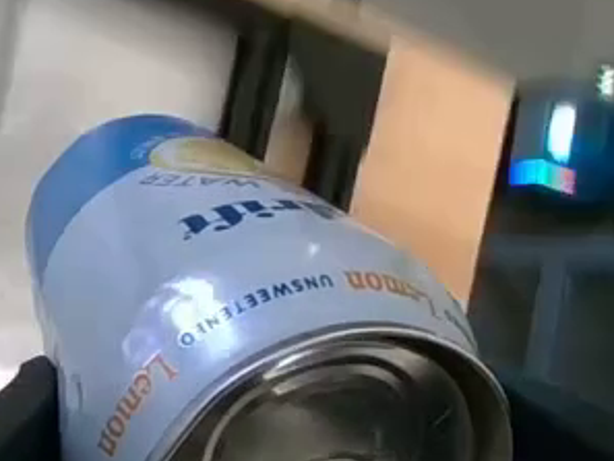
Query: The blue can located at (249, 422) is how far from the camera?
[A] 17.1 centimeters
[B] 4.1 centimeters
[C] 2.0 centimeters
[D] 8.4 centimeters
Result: D
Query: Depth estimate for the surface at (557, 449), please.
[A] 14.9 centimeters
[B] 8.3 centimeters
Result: B
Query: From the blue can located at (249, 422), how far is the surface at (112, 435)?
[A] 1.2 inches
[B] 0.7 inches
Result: B
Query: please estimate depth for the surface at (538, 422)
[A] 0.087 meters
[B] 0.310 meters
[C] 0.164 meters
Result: A
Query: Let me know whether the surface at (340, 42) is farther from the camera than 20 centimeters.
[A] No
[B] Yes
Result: B
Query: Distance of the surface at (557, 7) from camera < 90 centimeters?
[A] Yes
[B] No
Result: B
